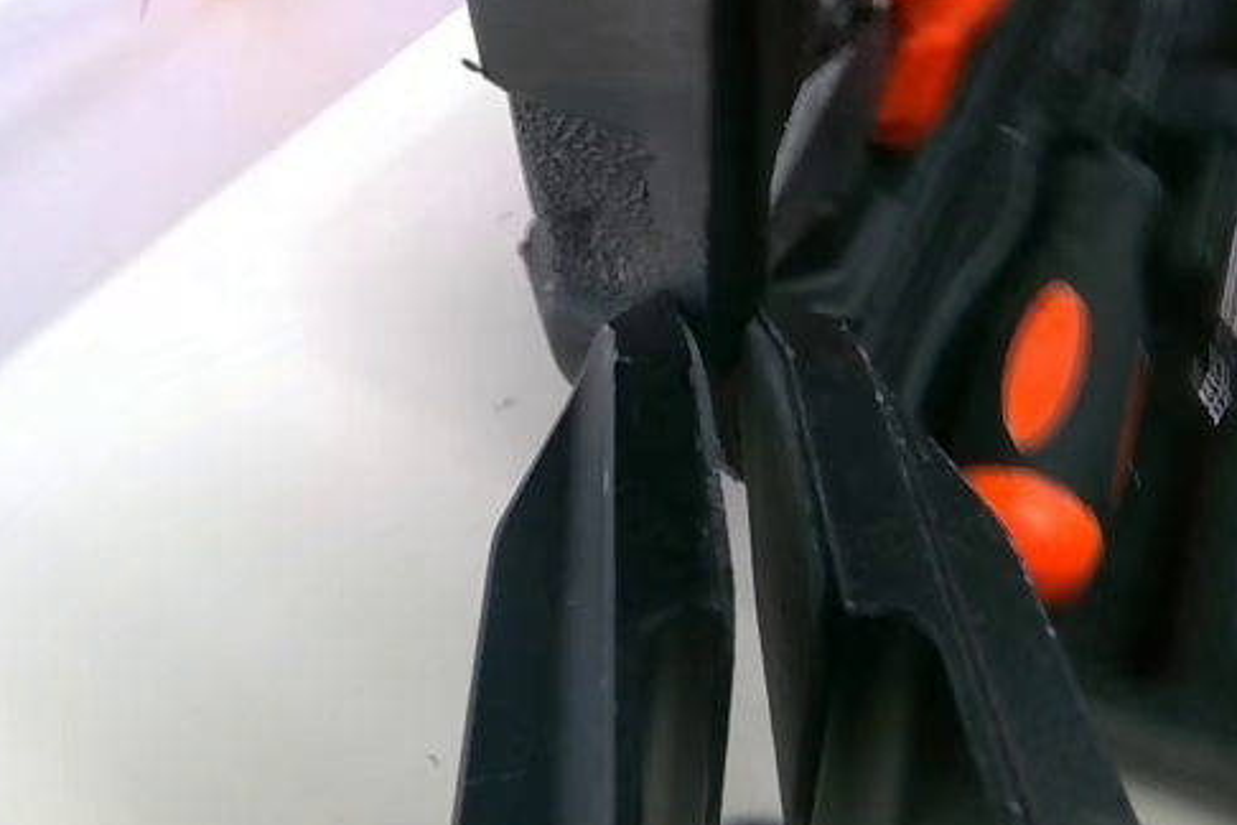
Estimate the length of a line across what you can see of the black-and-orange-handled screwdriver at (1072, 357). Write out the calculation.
True size ≈ 2.4 cm
Endpoints: (985, 335), (1143, 375)
Size in the image = √((1143 − 985)² + (375 − 335)²) = 163 px
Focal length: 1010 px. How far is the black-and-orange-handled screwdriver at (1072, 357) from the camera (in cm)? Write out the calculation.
Depth = focal length × true size / size in the image = 1010 × 2.4 / 163 = 14.9 cm
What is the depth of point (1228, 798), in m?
0.113
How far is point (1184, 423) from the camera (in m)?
0.147
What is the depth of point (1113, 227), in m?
0.168
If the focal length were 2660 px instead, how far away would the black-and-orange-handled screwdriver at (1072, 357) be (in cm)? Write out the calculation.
Depth = focal length × true size / size in the image = 2660 × 2.4 / 163 = 39.2 cm
